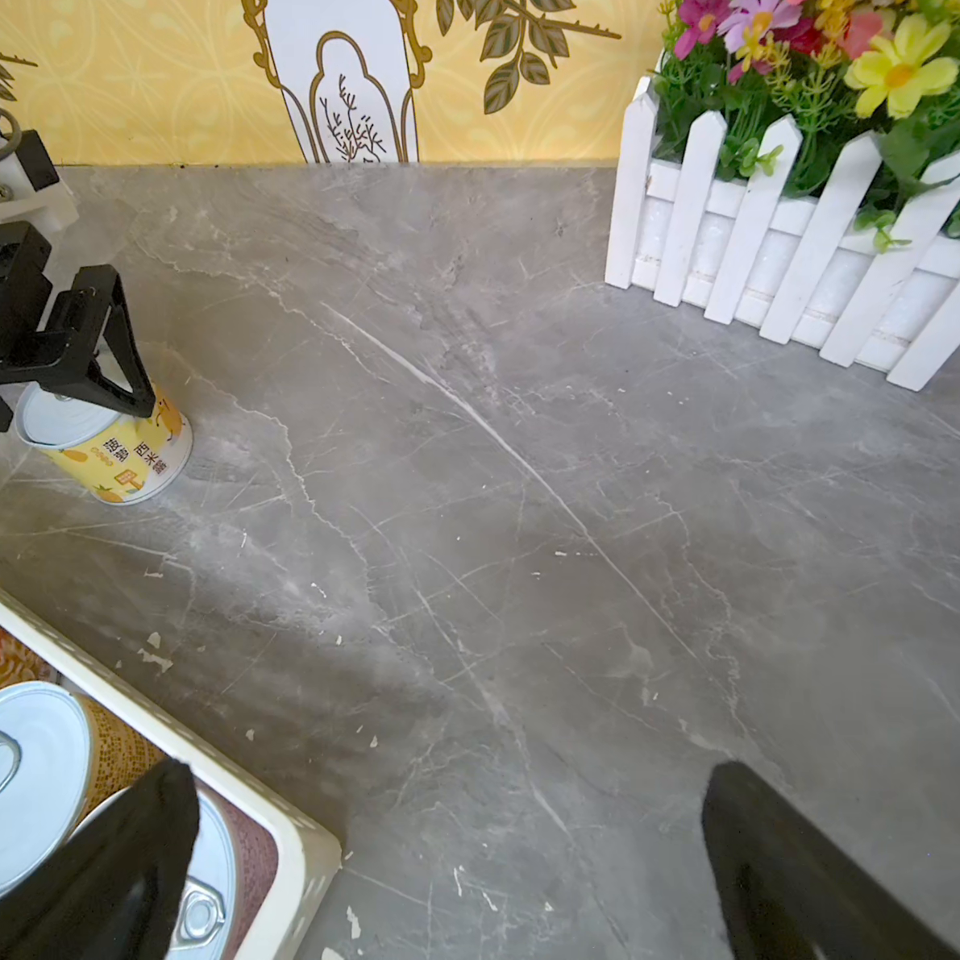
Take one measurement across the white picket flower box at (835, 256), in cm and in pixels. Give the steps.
Real size ≈ 12.1 cm
Opposite edges: (816, 348), (861, 136)
Size in the image = √((861 - 816)² + (348 - 136)²) = 217 px
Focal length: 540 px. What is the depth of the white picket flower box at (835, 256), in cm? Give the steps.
Depth = focal length · real size / size in the image = 540 · 12.1 / 217 = 30.1 cm
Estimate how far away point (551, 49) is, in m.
0.44
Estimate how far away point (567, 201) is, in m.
0.46
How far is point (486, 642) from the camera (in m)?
0.29
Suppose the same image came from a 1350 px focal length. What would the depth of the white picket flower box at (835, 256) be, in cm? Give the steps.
Depth = focal length · real size / size in the image = 1350 · 12.1 / 217 = 75.3 cm
